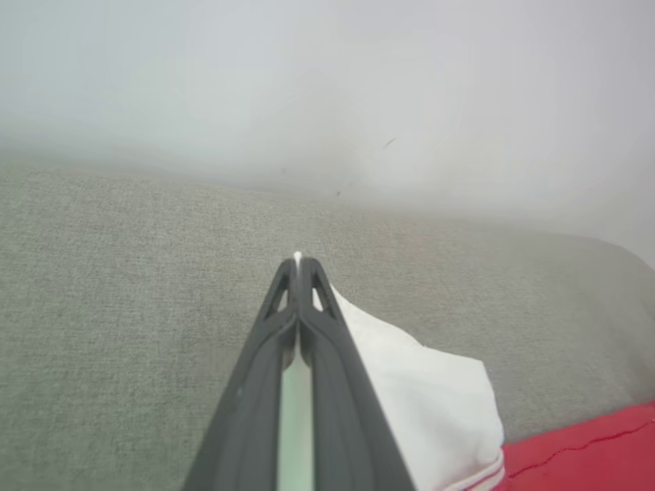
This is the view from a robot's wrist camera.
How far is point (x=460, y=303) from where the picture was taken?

26.5cm.

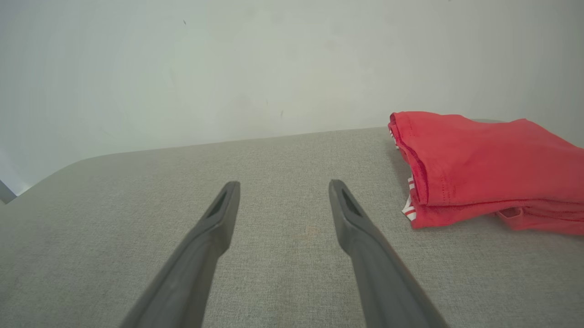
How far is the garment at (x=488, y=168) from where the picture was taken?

20.5cm.

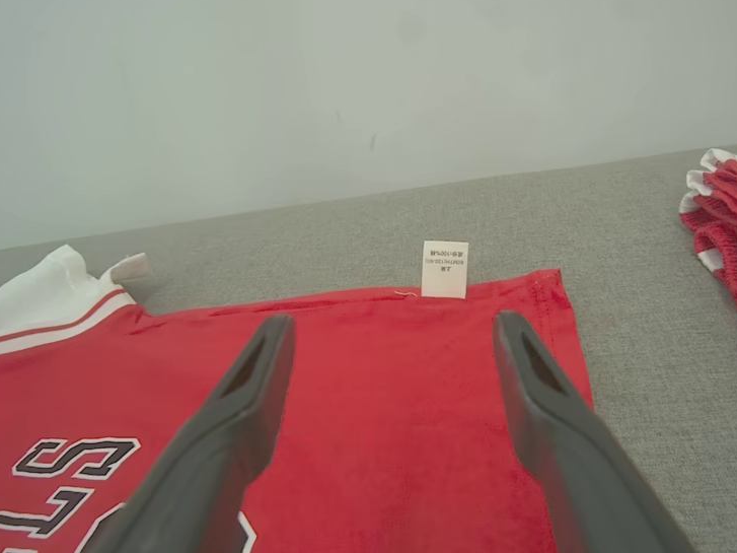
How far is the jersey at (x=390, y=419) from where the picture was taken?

23.1cm.

